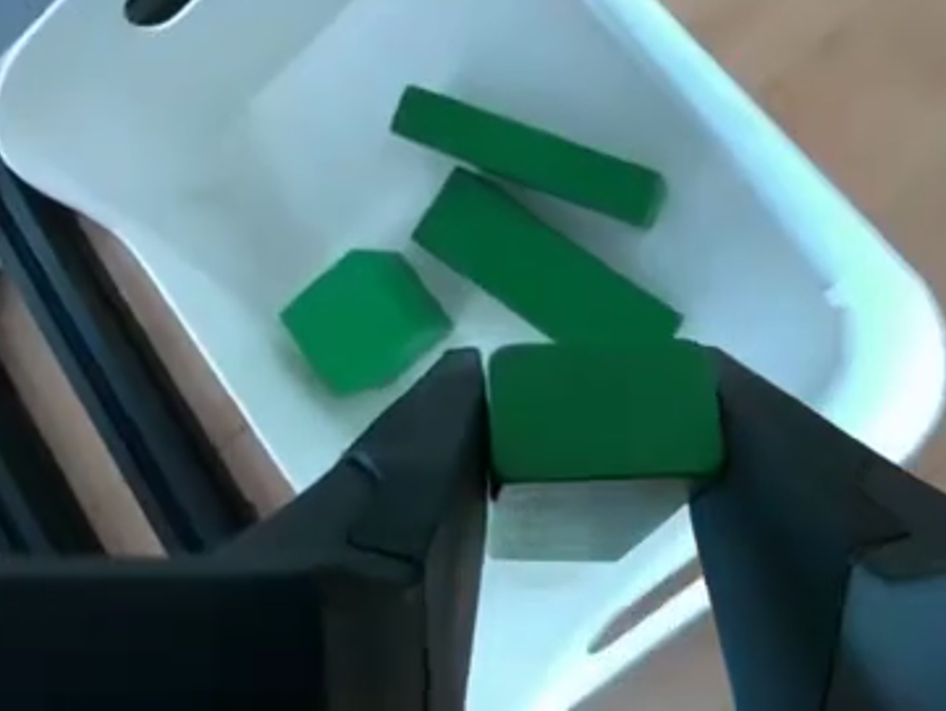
> If the two were slid sideways, each keeping its distance from the camera, until they overlapped in the picture, which of the green block at (x=604, y=418) or the cube at (x=365, y=324) would be on top?
(a) the cube (b) the green block
b
> After rotating this photo by 180 degrees, is the cube at (x=365, y=324) to the right or left of the green block at (x=604, y=418)?
(a) right (b) left
a
> After a quarter turn clockwise, is the green block at (x=604, y=418) above or below the cube at (x=365, y=324)?
(a) above (b) below
b
> Does the cube at (x=365, y=324) miss out on being the more distant of it and the green block at (x=604, y=418) from the lens?
(a) no (b) yes
a
